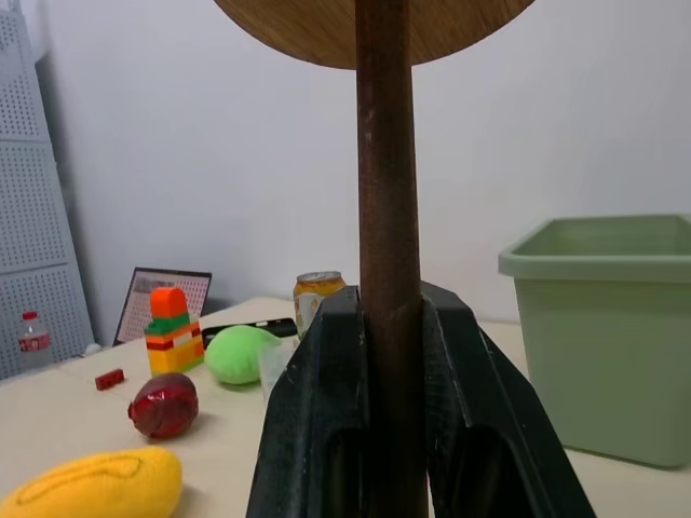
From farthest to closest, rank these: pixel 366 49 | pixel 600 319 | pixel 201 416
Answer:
pixel 201 416 > pixel 600 319 > pixel 366 49

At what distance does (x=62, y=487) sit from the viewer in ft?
0.91

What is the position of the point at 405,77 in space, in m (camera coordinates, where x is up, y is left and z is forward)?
(0.039, -0.013, 0.091)

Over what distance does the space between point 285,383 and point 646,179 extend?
2.004 ft

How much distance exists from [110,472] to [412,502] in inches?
11.44

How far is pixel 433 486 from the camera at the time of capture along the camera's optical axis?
2.68 inches

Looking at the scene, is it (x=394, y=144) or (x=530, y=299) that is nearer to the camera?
(x=394, y=144)

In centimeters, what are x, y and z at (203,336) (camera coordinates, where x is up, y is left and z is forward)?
(-12.6, 22.7, 70.5)

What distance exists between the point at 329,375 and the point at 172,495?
0.29m

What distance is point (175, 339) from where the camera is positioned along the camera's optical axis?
1.961ft

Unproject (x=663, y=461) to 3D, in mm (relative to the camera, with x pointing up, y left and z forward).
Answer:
(-144, -229, 307)

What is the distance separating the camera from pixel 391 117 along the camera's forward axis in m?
0.09

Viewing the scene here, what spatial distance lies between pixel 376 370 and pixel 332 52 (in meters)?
0.10

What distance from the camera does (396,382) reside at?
77 mm

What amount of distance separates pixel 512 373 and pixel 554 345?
30.4cm

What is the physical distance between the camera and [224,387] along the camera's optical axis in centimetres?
53.4

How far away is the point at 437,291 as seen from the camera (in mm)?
85

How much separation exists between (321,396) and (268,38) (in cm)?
10.2

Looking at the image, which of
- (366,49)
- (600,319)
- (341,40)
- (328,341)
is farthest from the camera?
(600,319)

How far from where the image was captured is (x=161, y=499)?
0.28 metres

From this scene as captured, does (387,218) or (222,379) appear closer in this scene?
(387,218)

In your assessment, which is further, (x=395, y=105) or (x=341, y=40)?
(x=341, y=40)

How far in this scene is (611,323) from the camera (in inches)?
11.92
